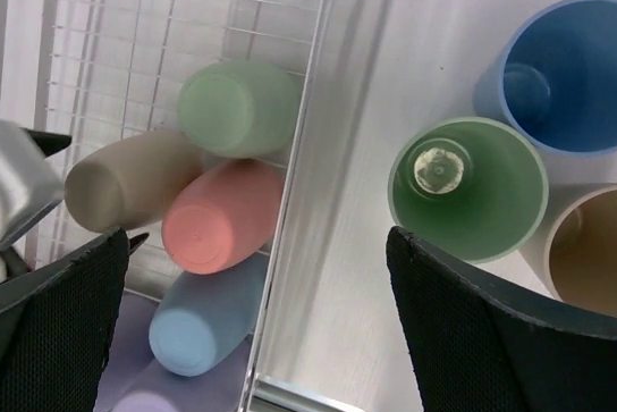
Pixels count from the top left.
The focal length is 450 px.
If some code reports x(the blue cup at [556, 82]) > x(the beige cup at [125, 186]) for this photo, which way across the image, right or left, does its x-axis run? Right.
Cutting a strip off one side of this photo to lose the beige cup at [125, 186] but keep the blue cup at [556, 82], which side should I cut, left or right? Left.
Suppose the image is rotated 180 degrees. Which of the blue cup at [556, 82] or the beige cup at [125, 186] would end up nearer the top edge? The beige cup.
